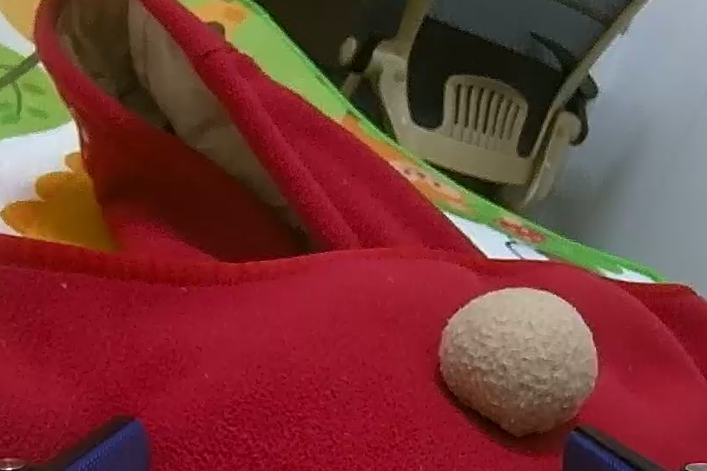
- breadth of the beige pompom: 0.041 meters
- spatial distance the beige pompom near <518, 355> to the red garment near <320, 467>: 0.057 meters
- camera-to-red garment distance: 0.135 meters
